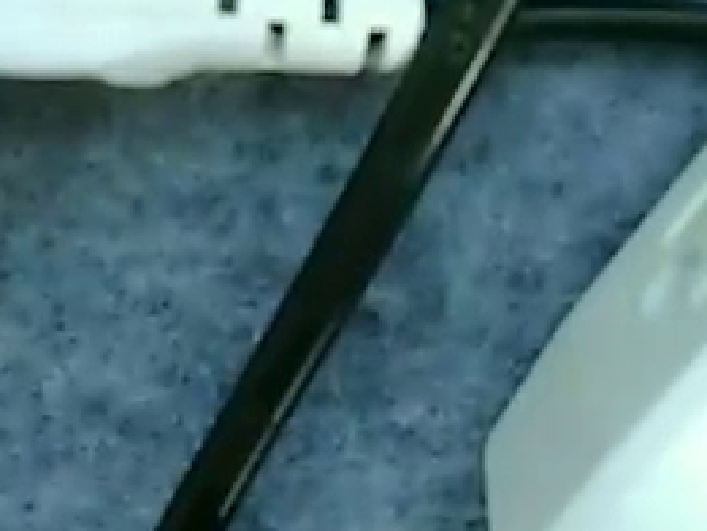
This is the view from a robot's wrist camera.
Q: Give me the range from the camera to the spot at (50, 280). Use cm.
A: 10.2 cm.
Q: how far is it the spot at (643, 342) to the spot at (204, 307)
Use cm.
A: 3.7 cm.
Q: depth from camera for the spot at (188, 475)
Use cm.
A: 10.3 cm.
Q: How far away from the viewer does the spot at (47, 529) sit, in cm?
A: 10.8 cm.
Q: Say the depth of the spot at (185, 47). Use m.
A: 0.080 m.
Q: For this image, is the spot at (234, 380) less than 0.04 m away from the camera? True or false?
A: False.
